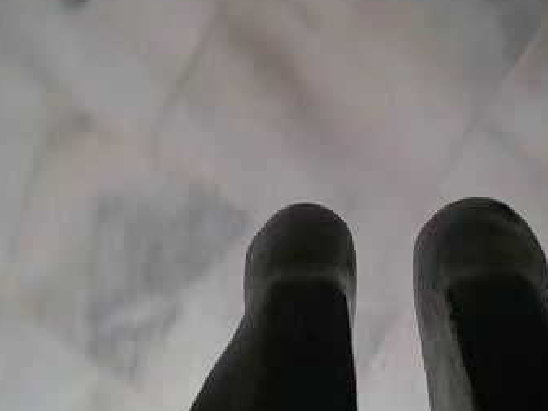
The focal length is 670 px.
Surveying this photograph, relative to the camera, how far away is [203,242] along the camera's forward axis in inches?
27.39

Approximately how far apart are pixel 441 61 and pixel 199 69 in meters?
0.238

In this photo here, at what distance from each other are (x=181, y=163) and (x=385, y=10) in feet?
0.829

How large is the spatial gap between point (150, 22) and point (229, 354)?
0.658m

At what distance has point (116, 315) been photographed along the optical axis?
74.4cm

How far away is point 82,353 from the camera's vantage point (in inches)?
30.27

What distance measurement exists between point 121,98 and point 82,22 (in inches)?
3.63

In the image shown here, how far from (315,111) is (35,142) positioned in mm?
323

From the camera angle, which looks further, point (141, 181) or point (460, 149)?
point (141, 181)

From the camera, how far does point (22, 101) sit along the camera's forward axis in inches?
30.07

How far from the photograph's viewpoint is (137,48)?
69.9 centimetres

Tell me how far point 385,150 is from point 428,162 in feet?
0.135

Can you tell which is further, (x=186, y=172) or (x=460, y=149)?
(x=186, y=172)

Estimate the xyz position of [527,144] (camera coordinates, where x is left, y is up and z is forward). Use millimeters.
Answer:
(-223, 54, 573)

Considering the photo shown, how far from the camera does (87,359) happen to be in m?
0.767

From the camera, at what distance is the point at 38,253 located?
77.4 cm

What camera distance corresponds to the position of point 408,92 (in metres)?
0.606

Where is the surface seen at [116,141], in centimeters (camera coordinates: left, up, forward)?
(16.2, 6.7, 71.8)

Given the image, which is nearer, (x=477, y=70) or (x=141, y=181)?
(x=477, y=70)

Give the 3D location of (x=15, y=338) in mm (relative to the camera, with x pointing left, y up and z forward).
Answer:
(295, -153, 803)

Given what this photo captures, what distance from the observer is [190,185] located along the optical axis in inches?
27.31
